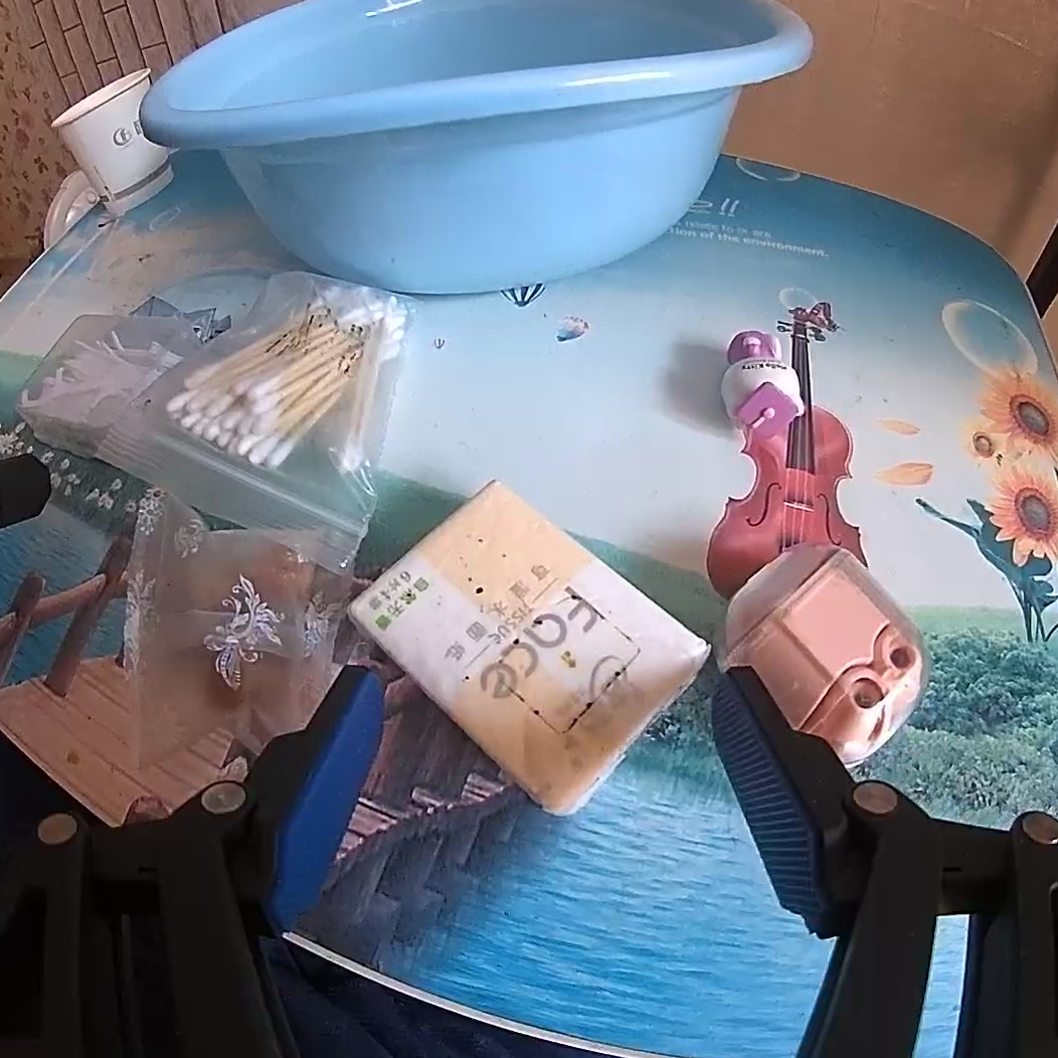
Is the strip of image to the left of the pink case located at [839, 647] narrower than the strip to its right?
no
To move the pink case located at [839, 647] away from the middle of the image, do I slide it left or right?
right
